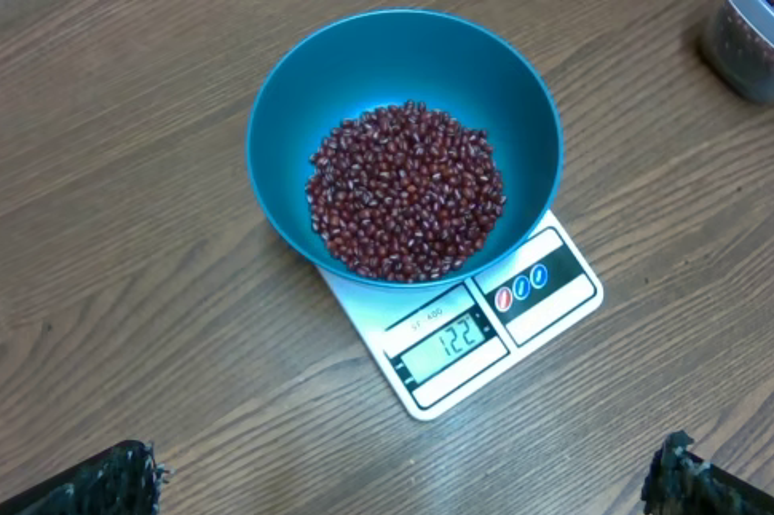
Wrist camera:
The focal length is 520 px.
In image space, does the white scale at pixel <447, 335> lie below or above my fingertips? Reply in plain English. In the picture, the white scale at pixel <447, 335> is above the fingertips.
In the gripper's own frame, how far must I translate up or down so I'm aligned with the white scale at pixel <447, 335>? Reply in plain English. The TCP, moving up or down in the gripper's frame to center on the white scale at pixel <447, 335>, needs to go 10.0 cm down.
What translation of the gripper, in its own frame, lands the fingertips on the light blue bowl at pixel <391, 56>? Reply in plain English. It's 1.1 cm to the left, 6.0 cm up and 28.2 cm forward in the gripper's frame.
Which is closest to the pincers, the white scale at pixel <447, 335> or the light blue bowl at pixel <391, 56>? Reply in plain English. Nearer: the white scale
